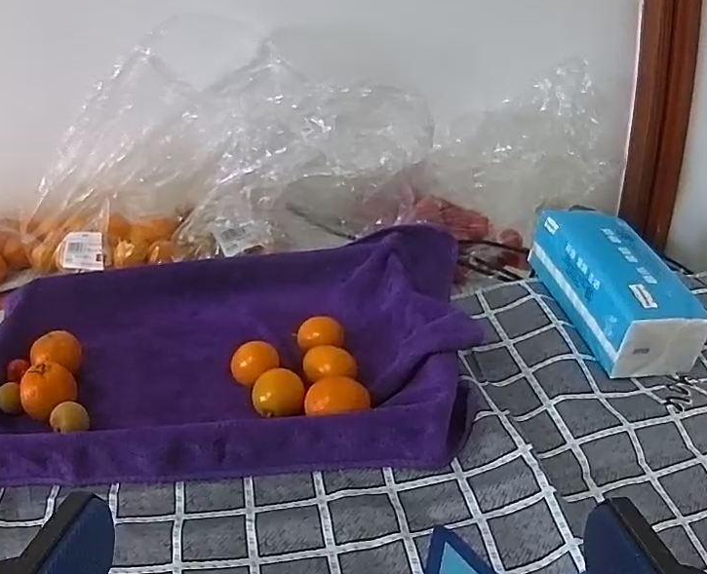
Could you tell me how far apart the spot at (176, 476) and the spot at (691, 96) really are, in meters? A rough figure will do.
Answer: 0.66m.
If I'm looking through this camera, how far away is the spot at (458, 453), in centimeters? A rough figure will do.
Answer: 36cm.
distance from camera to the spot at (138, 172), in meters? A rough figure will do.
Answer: 0.56m.
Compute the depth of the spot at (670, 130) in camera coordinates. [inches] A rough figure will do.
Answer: 25in.
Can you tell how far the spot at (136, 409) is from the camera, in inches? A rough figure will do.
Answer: 15in.
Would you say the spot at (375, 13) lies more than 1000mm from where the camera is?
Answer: No.
